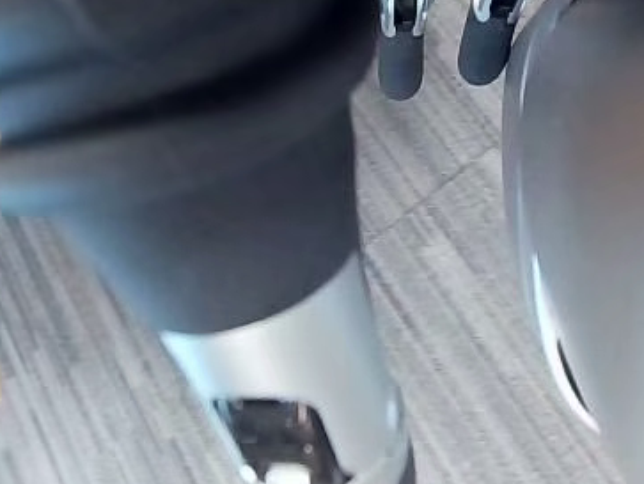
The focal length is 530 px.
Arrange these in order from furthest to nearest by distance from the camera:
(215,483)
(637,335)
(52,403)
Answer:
1. (52,403)
2. (215,483)
3. (637,335)

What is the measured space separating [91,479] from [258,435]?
1020mm

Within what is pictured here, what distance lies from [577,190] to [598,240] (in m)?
0.01

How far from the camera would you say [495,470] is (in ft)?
1.95

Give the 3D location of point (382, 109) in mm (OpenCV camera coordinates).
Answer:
(73, -161, 636)

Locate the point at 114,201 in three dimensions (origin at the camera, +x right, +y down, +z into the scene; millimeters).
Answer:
(-20, -4, 53)

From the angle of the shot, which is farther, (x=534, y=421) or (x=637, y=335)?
(x=534, y=421)

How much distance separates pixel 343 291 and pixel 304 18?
3.1 centimetres

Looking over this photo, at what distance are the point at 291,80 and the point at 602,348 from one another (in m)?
0.08

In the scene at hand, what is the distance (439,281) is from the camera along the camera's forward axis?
613mm

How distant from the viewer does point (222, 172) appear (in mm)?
52

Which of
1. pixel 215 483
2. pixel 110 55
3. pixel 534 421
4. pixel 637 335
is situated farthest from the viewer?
pixel 215 483

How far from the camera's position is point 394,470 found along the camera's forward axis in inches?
4.42

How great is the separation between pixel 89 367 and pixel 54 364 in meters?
0.09

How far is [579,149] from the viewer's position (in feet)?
0.34

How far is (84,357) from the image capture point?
92.6cm

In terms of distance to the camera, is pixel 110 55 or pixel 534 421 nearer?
pixel 110 55

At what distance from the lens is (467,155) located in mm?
586

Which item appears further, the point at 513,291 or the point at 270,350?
the point at 513,291

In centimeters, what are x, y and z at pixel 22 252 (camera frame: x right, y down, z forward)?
(-55.3, 1.9, 99.6)

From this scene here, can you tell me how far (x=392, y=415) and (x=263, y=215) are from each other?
0.05 meters

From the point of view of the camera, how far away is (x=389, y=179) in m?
0.64

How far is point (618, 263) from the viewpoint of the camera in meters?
0.10
